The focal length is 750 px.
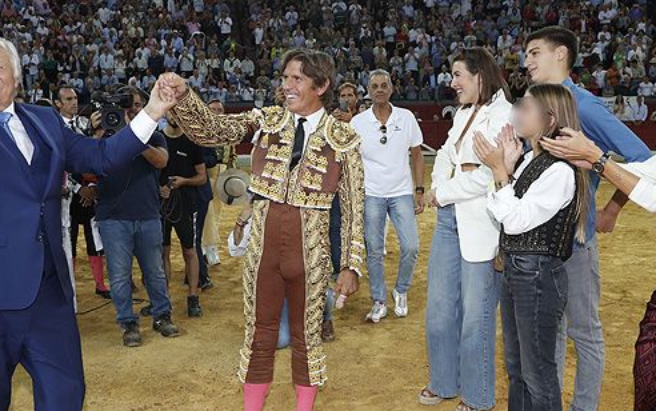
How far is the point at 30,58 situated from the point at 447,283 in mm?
17177

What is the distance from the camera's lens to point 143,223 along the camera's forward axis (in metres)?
5.77

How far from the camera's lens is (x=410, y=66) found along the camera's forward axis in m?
21.3

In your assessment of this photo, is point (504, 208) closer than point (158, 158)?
Yes

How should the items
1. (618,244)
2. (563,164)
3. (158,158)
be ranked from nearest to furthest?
(563,164)
(158,158)
(618,244)

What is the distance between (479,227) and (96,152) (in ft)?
6.53

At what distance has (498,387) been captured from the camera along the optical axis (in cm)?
476

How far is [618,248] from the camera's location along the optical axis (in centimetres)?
860

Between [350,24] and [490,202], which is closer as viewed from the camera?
[490,202]

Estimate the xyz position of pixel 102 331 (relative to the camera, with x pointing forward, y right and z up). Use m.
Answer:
(6.14, -1.83, -1.02)

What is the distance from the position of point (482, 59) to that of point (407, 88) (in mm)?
16399

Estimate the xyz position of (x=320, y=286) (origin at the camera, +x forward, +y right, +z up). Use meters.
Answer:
(3.76, -0.04, -0.40)

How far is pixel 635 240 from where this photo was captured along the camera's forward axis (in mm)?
9020

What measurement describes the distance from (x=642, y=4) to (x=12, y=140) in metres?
23.2

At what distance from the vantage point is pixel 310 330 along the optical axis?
378cm

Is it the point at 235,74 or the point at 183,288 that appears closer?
the point at 183,288

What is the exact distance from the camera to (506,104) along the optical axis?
159 inches

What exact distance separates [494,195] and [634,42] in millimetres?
19228

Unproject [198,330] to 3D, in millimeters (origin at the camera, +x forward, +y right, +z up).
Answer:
(6089, -1045, -1004)

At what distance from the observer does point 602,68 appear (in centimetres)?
1978

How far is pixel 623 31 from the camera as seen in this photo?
21884mm

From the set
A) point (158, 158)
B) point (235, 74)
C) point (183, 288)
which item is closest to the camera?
point (158, 158)

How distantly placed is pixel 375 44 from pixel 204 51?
5.07 meters
